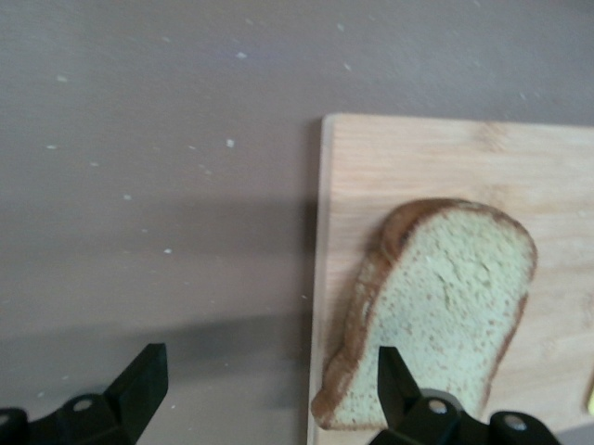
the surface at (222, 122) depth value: 17.4 cm
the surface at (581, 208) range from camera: 23.8 cm
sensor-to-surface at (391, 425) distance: 12.1 cm
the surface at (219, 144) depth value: 17.6 cm
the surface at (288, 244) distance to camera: 19.9 cm
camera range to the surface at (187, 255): 18.4 cm
